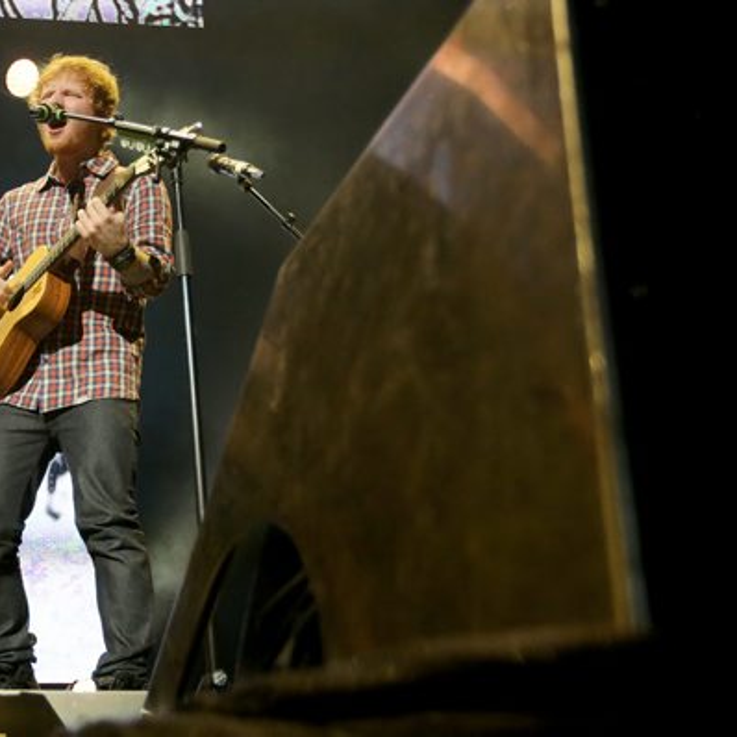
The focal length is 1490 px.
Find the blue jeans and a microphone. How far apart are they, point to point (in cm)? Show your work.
Blue jeans: at (97, 526), depth ≈ 396.4 cm
Microphone: at (234, 167), depth ≈ 414.3 cm
Difference across the image ≈ 104.6 cm
Depth difference = 414.3 − 396.4 = 17.9 cm
Distance = √(difference across the image² + depth difference²) = √(104.6² + 17.9²) = 106.1 cm
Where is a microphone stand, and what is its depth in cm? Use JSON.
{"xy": [184, 269], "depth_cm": 404.0}
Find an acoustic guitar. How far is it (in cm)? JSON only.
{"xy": [26, 308], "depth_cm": 412.5}
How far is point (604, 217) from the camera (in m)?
1.939
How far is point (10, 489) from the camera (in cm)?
406.5
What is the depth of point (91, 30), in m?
5.317
